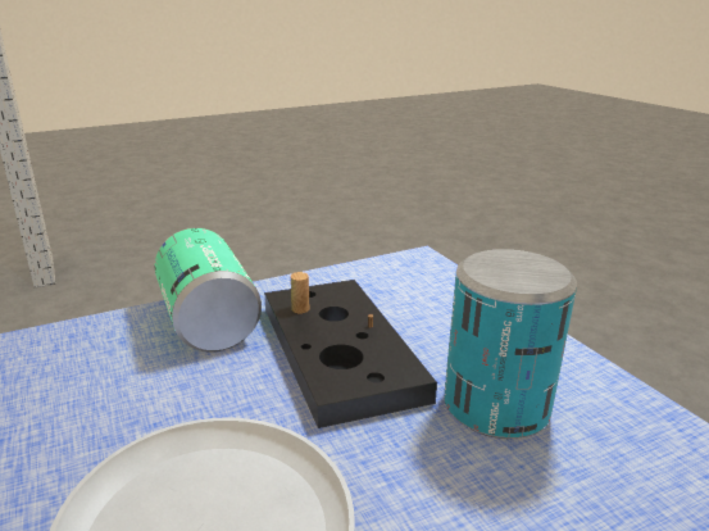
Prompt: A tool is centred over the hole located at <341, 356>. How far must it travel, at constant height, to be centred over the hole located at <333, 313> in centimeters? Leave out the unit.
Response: 6.6

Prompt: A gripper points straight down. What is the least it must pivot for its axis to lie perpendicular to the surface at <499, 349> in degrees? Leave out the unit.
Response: 90

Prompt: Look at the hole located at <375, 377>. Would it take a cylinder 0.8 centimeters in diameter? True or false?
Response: true

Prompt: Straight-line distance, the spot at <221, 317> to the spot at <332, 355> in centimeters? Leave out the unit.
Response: 9.6

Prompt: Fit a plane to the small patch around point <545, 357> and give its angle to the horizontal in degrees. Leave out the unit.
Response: 90

